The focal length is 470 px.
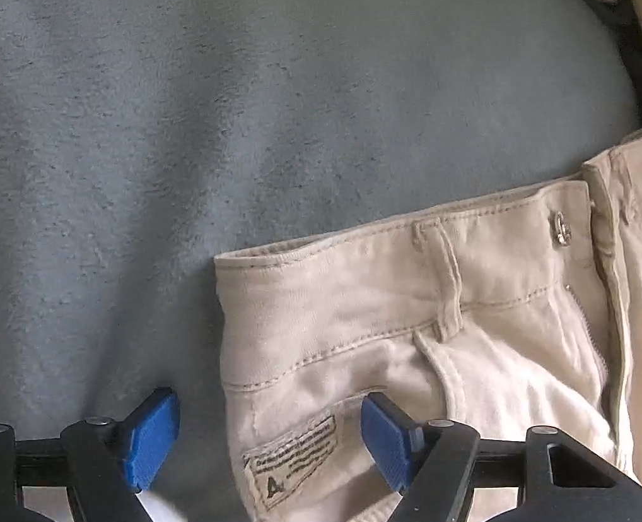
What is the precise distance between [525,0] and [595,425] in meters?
0.22

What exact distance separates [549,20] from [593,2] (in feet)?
0.28

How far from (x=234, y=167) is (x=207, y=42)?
4.2cm

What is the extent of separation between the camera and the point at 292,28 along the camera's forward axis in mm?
150

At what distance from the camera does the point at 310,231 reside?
0.500ft

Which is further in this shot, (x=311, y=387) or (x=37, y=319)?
(x=311, y=387)

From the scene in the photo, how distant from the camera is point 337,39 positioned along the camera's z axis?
159 millimetres

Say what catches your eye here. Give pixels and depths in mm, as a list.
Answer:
- grey-blue blanket [79,158]: 118 mm
- care label [291,461]: 136 mm

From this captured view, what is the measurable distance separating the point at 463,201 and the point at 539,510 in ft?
0.43

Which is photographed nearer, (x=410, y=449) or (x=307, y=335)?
(x=410, y=449)

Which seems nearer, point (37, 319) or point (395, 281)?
point (37, 319)

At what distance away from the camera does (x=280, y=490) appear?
135 mm

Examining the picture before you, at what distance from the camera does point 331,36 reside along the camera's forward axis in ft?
0.52

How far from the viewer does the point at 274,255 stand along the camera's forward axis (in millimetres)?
134

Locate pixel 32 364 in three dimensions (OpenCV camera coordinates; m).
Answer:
(-0.077, 0.027, 0.110)

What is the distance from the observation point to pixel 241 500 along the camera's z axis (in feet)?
0.46

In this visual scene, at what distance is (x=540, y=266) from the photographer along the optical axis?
7.39 inches

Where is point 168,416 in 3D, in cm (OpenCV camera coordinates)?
(-4.1, 4.2, 12.1)
